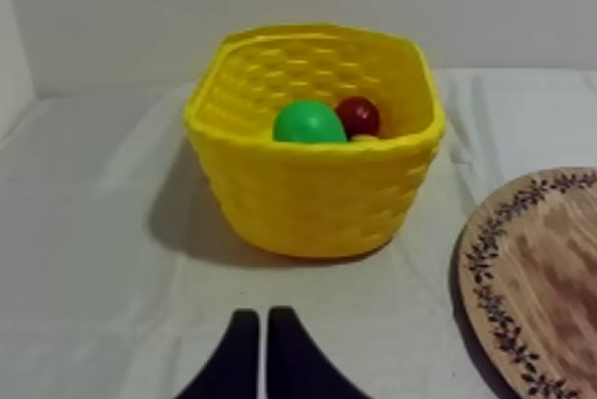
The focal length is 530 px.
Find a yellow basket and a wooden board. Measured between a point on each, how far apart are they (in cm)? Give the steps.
Yellow basket: pixel (314, 198), depth ≈ 35.2 cm
Wooden board: pixel (594, 343), depth ≈ 29.5 cm
Difference across the image ≈ 21.8 cm
Depth difference = 35.2 - 29.5 = 5.7 cm
Distance = √(difference across the image² + depth difference²) = √(21.8² + 5.7²) = 22.5 cm
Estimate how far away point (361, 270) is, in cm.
39.2
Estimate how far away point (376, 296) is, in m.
0.370
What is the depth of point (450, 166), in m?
0.483
